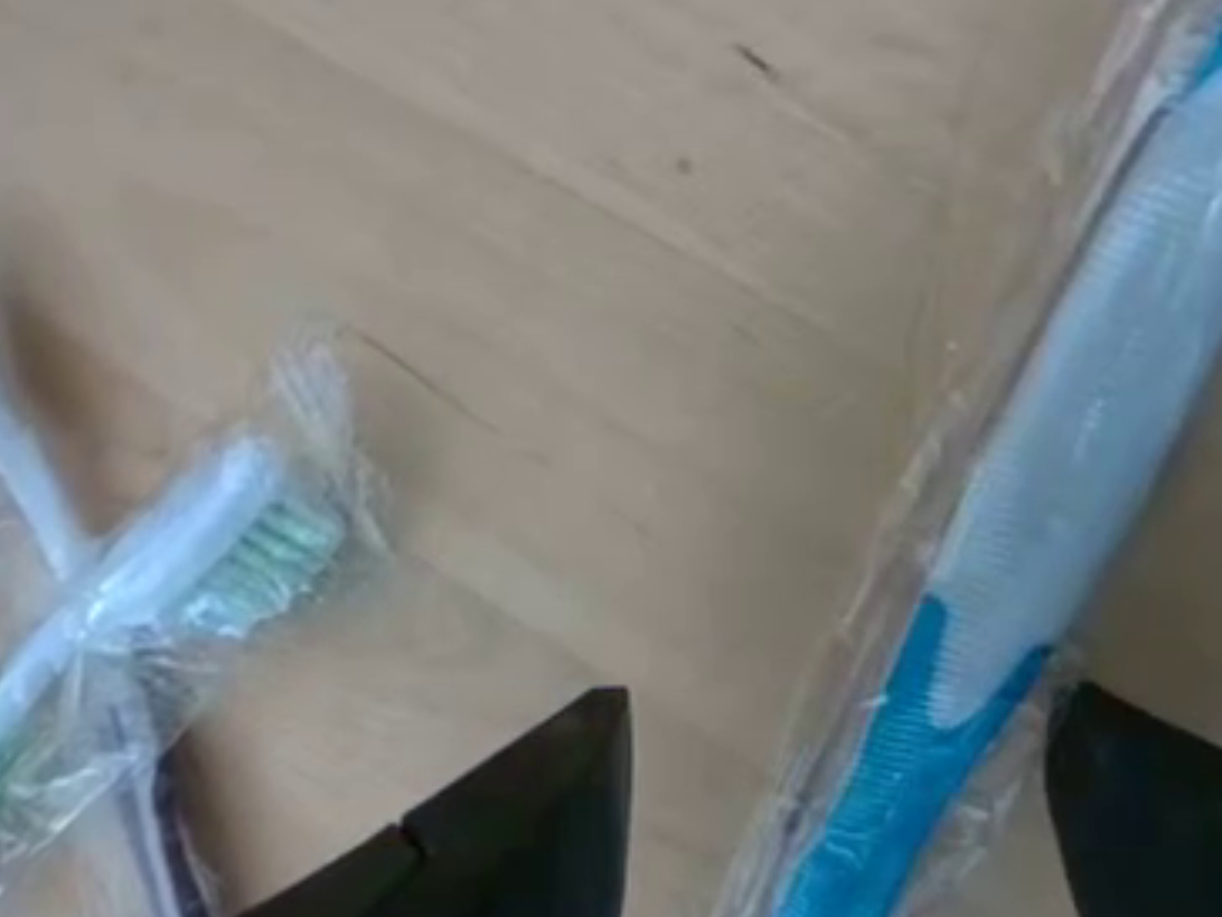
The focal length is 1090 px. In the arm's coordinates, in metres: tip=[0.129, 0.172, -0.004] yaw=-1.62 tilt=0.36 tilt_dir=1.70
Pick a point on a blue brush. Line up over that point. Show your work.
Blue brush: pixel (1062, 572)
Where the gripper would land: (846, 703)
Gap right in the image ≈ 0.019 m
Gap up in the image ≈ 0.019 m
Image right, in the arm's axes = (cos(yaw), sin(yaw)) = (cos(-1.62), sin(-1.62)) = (-0.049, -0.999)
Image up, in the arm's axes = (-sin(yaw), cos(yaw)) = (0.999, -0.049)
Move = gap right × image right + gap up × image up = 0.019 × (-0.049, -0.999) + 0.019 × (0.999, -0.049) = (0.018, -0.020) m
Target = tip + move = (0.129, 0.172) + (0.018, -0.020) = (0.147, 0.152) m
Distance to move = √(0.018² + (-0.020)²) = 0.027 m
Lined up before moving (within 0.02 m)? 0.027 ≥ 0.02, so no
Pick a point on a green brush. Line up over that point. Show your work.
Green brush: pixel (68, 636)
Where the gripper would land: (846, 703)
Gap right in the image ≈ -0.099 m
Gap up in the image ≈ -0.006 m, after correcting for the viewing angle (in raw pixels, the point is above the landing spot)
Image right, in the arm's axes = (cos(yaw), sin(yaw)) = (cos(-1.62), sin(-1.62)) = (-0.049, -0.999)
Image up, in the arm's axes = (-sin(yaw), cos(yaw)) = (0.999, -0.049)
Move = gap right × image right + gap up × image up = -0.099 × (-0.049, -0.999) + (-0.006) × (0.999, -0.049) = (-0.001, 0.099) m
Target = tip + move = (0.129, 0.172) + (-0.001, 0.099) = (0.128, 0.271) m
Distance to move = √((-0.001)² + 0.099²) = 0.099 m
Lined up before moving (within 0.02 m)? 0.099 ≥ 0.02, so no
